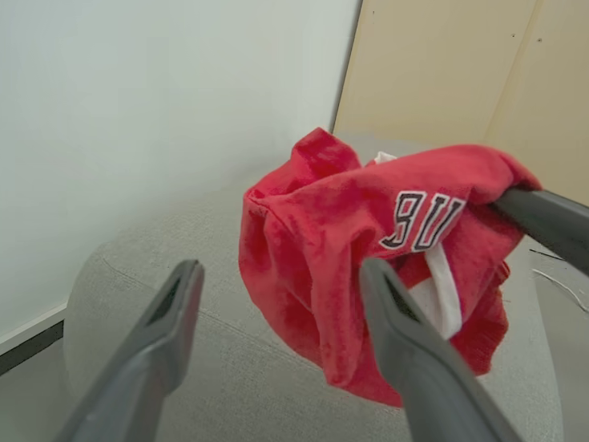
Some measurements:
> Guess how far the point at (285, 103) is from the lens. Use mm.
1290 mm
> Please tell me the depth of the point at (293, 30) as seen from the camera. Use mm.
1172 mm
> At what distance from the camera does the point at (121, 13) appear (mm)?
630 mm
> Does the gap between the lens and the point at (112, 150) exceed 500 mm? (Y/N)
Y
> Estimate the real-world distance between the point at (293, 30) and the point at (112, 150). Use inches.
28.2 in
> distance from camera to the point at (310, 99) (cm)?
147.0 cm
